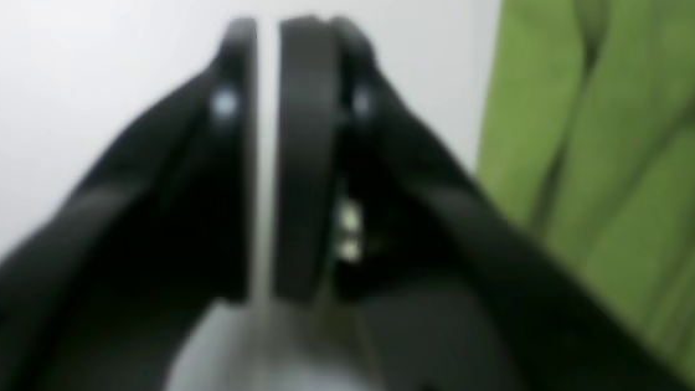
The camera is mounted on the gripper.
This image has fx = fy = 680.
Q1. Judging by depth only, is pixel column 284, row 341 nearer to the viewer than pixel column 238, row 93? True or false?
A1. false

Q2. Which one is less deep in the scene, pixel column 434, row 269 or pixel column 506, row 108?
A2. pixel column 434, row 269

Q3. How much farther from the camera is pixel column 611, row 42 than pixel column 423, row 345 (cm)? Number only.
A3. 6.7

